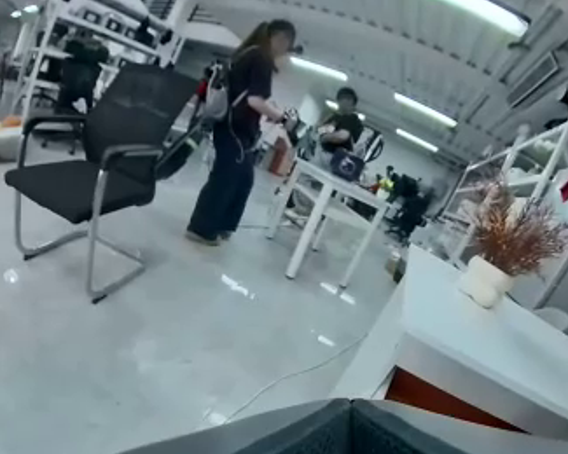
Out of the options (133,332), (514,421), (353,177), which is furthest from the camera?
(353,177)

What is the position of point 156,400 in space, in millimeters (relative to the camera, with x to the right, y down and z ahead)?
(-442, 539, 742)

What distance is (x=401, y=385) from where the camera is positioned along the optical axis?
15.29 inches

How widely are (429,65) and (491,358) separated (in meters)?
4.383

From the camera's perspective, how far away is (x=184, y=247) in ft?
5.929

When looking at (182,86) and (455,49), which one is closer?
(182,86)

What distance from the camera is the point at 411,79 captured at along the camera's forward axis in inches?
156.23

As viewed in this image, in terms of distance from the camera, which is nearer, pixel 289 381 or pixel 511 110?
pixel 289 381

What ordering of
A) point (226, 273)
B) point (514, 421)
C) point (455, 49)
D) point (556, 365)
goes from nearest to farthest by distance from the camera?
point (514, 421) < point (556, 365) < point (226, 273) < point (455, 49)

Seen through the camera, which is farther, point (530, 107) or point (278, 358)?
point (530, 107)

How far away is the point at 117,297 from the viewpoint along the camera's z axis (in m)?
1.137

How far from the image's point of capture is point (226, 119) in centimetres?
172.7

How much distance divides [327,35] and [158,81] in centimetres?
394.3

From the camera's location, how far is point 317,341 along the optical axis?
131.2 centimetres

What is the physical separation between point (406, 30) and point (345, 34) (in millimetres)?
1109

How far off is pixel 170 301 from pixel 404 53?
166.77 inches

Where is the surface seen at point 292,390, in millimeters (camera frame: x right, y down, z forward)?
(12, 652, 948)

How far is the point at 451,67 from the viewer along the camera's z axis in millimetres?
2956

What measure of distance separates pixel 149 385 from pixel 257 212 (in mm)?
2540

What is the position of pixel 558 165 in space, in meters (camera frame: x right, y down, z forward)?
(1.730, -0.495, 1.160)

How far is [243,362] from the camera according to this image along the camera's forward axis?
40.37 inches

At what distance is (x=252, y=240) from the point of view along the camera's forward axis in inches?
93.37

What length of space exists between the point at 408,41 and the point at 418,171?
255.4cm
